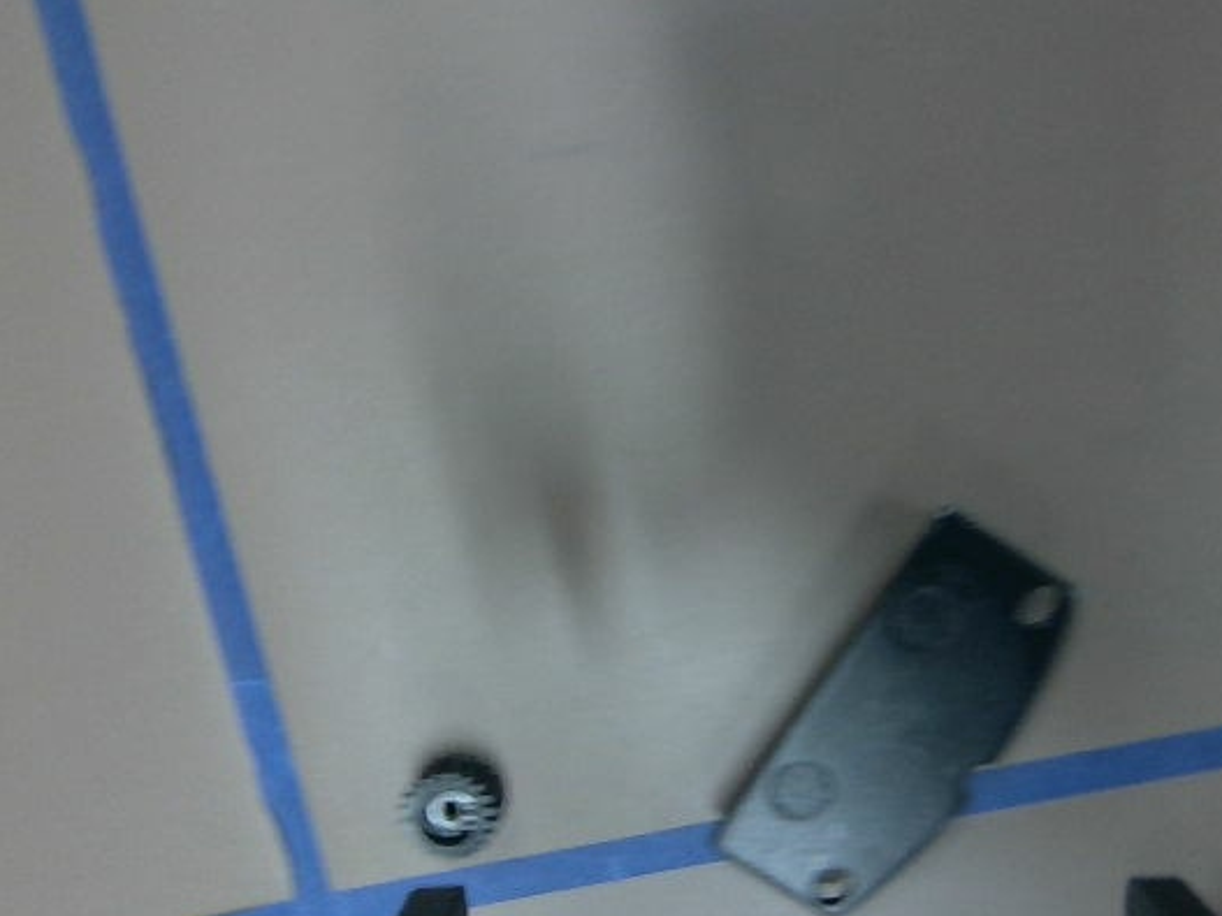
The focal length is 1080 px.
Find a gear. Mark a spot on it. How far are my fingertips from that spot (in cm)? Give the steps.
Where the fingertips would meet: at (790, 904), depth ≈ 16.0 cm
Gear: at (455, 803), depth ≈ 24.9 cm
Ahead = object depth − fingertip depth = 24.9 − 16.0 = 8.9 cm
Right of the fingertips ≈ -7.1 cm
Down from the fingertips ≈ 0.9 cm
Total distance = √(ahead² + right² + down²) = √(8.9² + (-7.1)² + 0.9²) = 11.4 cm
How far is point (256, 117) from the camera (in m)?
0.223
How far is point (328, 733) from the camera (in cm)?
24.8
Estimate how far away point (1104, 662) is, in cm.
24.0
